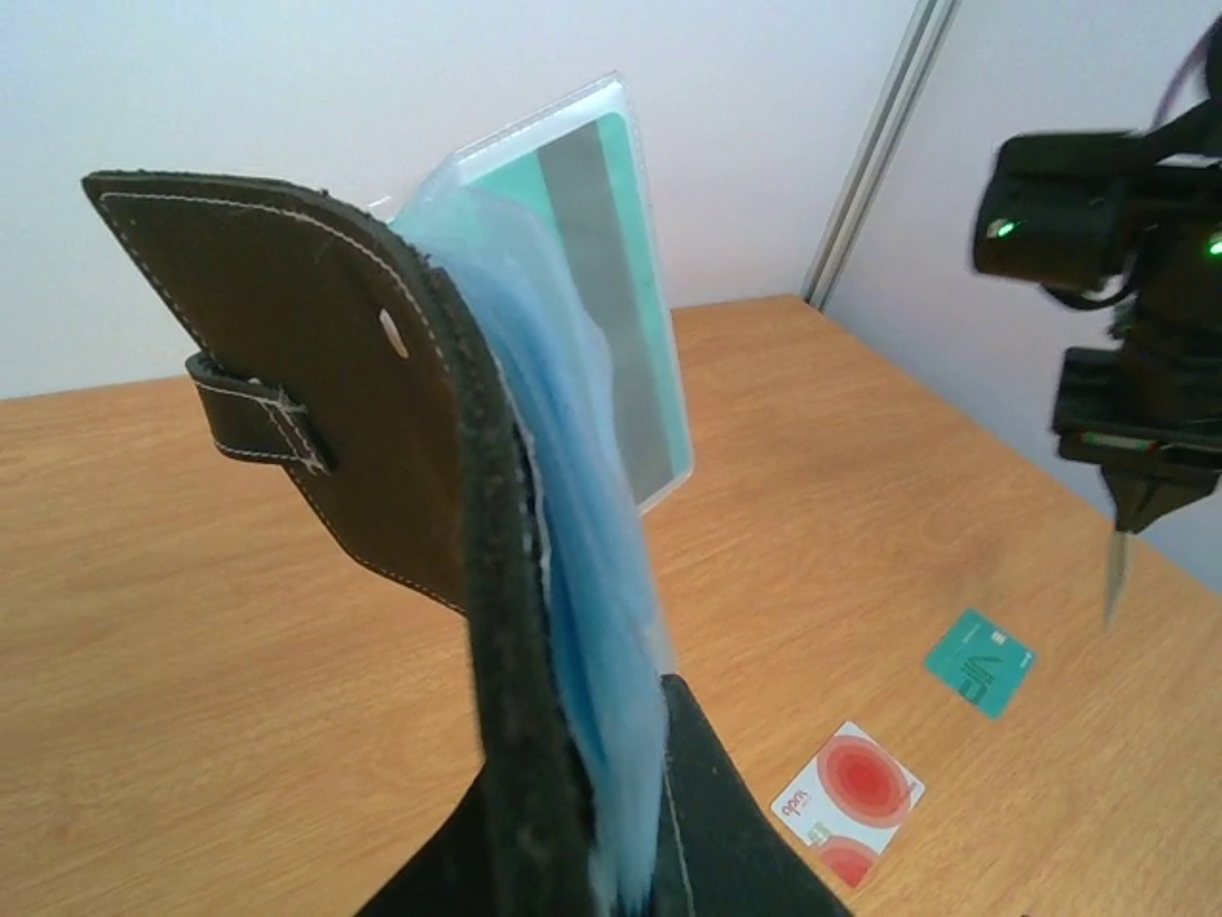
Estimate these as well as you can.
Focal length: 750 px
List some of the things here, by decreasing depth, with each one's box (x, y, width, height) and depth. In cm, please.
- green card: [926, 609, 111, 109]; 50.5 cm
- red and white card: [771, 722, 153, 166]; 40.6 cm
- green card: [422, 75, 271, 437]; 12.1 cm

